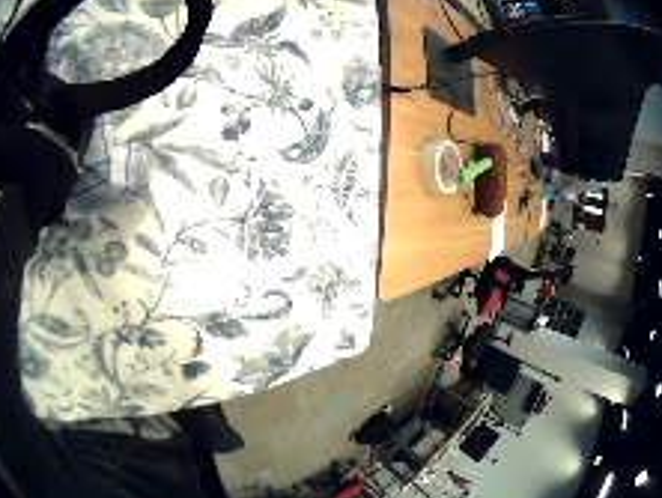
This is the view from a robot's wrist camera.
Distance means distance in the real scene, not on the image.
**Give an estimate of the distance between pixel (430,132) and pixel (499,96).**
About 634 mm.

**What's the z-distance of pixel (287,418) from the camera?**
About 1655 mm.

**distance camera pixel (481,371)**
About 2437 mm.

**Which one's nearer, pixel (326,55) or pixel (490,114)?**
Pixel (326,55).

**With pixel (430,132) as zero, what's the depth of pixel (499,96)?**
About 232 mm.

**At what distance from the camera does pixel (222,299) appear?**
About 249 mm.

